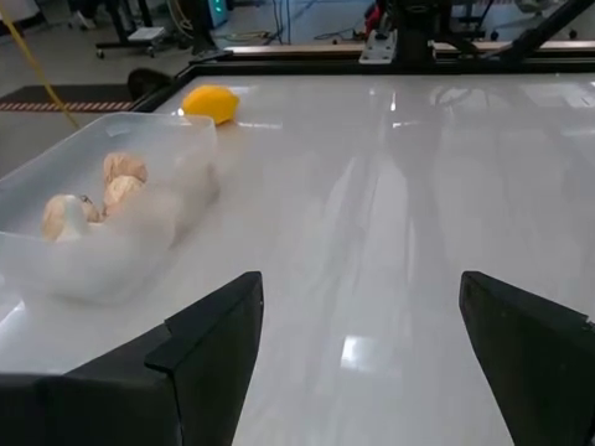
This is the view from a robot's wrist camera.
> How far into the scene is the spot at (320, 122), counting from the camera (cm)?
50.8 centimeters
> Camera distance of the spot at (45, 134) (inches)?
113.0 inches
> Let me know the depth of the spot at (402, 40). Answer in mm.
593 millimeters
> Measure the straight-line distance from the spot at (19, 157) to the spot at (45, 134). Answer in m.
0.321 meters
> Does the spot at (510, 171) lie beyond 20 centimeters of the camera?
yes
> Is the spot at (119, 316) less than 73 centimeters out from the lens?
yes
